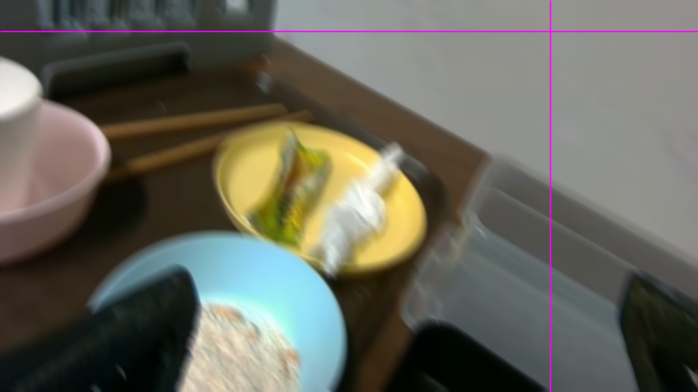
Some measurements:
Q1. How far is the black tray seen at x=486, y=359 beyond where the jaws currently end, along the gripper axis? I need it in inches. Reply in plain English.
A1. The axial distance from the jaws to the black tray seen at x=486, y=359 is 4.6 inches.

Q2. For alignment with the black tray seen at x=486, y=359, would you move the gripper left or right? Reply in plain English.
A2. The side of the gripper that the black tray seen at x=486, y=359 is on is the right.

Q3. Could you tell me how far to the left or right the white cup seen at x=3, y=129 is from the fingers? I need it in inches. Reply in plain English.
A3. Compared with the fingertips, the white cup seen at x=3, y=129 sits off to the side by 7.7 inches to the left.

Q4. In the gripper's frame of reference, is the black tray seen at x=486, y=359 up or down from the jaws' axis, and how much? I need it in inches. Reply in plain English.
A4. Relative to where the jaws point in the wrist view, the black tray seen at x=486, y=359 is 6.1 inches down.

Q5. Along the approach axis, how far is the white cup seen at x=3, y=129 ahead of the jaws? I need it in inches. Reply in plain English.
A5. The forward distance from the fingertips along the approach axis to the white cup seen at x=3, y=129 is 4.7 inches.

